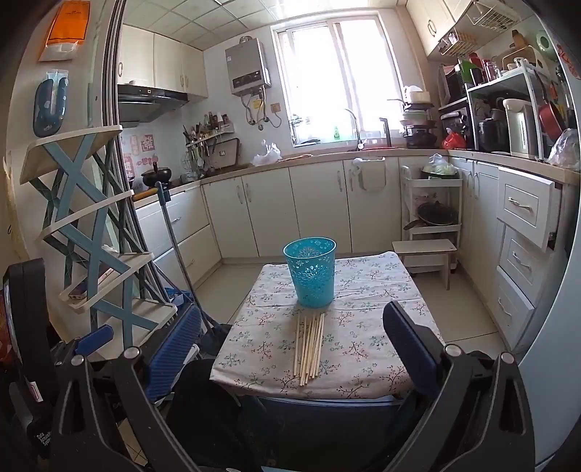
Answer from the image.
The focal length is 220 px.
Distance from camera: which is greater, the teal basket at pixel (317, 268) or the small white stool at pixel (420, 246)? the small white stool
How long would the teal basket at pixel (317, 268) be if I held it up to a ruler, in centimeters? approx. 19.4 cm
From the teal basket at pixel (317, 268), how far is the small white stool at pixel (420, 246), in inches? approx. 34.9 in
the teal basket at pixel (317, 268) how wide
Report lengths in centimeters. approx. 11.1 cm
